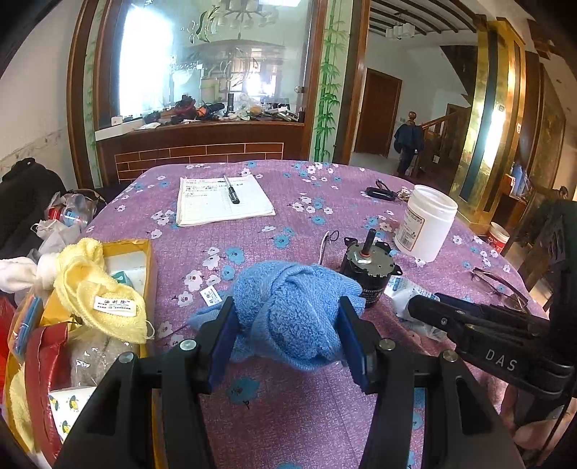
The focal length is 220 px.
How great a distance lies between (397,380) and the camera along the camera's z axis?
5.4 cm

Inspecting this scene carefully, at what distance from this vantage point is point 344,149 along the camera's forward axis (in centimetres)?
118.6

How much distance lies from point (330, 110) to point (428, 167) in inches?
105.68

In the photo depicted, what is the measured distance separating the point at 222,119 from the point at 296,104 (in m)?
0.430

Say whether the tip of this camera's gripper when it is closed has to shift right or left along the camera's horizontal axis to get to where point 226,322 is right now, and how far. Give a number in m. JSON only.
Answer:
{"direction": "left", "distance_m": 0.028}

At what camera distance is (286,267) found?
0.116 metres

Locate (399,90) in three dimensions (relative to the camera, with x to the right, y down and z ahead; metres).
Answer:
(2.465, -3.354, 3.557)

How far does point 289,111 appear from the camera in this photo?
40.99 inches

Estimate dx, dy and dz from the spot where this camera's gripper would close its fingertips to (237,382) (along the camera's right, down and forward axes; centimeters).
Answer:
(-4.2, 8.3, 2.7)

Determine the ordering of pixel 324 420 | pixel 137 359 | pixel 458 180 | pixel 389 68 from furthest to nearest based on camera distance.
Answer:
1. pixel 389 68
2. pixel 458 180
3. pixel 324 420
4. pixel 137 359

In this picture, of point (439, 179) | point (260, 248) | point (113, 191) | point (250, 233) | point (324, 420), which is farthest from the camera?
point (439, 179)

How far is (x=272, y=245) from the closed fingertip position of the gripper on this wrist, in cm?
17.0

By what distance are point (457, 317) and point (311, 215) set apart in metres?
0.317

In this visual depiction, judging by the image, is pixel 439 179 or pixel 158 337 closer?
pixel 158 337

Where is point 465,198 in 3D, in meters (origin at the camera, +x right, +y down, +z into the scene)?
(1.748, -0.435, 1.626)

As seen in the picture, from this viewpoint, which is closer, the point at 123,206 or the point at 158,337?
the point at 158,337

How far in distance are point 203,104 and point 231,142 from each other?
0.321 metres

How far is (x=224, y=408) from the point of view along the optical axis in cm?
13.6

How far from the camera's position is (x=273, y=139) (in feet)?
3.435

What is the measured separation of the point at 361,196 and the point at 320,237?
232 millimetres

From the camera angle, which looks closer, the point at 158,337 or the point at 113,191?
the point at 158,337

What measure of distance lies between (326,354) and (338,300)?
0.029 meters

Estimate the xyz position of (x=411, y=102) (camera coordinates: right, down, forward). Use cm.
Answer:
(280.1, -317.7, 368.2)

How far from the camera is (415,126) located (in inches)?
94.08

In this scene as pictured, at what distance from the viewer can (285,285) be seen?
10.9 cm

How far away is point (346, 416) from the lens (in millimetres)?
136

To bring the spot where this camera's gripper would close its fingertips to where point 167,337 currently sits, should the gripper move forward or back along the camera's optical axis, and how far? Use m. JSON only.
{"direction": "forward", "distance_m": 0.048}
